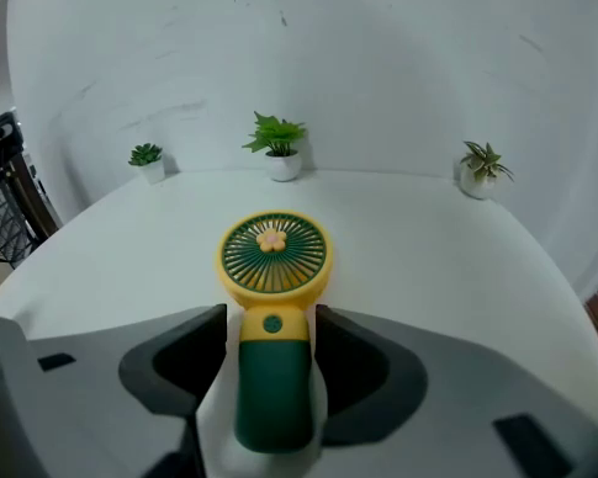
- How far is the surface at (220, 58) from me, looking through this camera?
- Approx. 20.4 centimeters.
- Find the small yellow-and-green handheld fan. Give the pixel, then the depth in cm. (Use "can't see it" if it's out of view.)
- (274, 265), 11.4 centimeters
